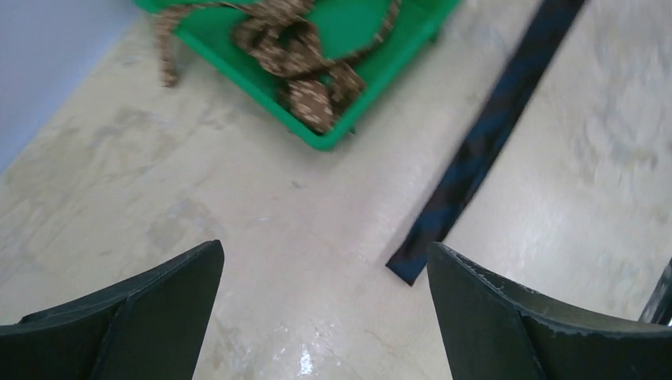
can u tell if the green compartment organizer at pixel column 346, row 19 is left or right of gripper
Right.
What advance is still needed to bring the fingertips level with the green compartment organizer? [inches]
15 in.
